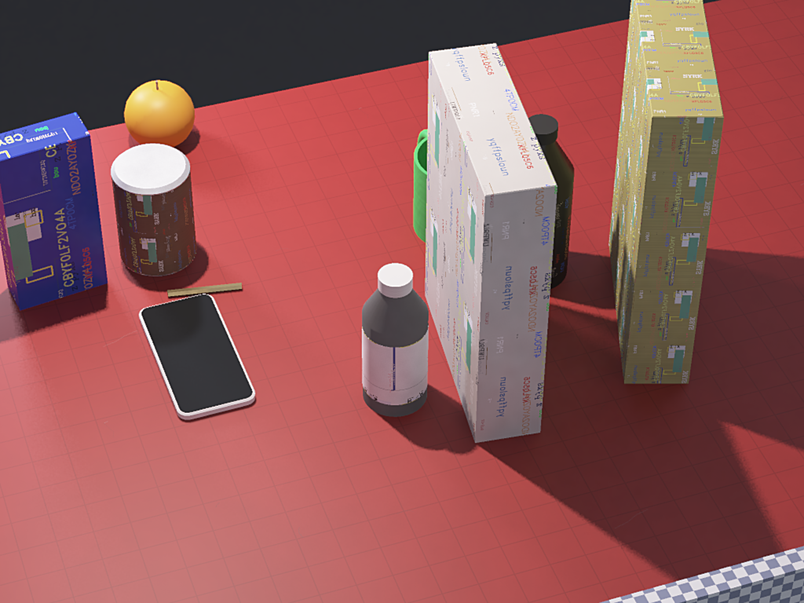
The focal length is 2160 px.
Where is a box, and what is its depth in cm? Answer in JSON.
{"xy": [663, 187], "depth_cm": 181.1}
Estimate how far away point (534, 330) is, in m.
1.835
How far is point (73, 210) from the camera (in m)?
1.989
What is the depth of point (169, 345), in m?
1.992
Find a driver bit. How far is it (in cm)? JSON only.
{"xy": [204, 290], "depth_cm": 205.2}
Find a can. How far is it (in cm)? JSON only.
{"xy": [154, 210], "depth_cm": 201.2}
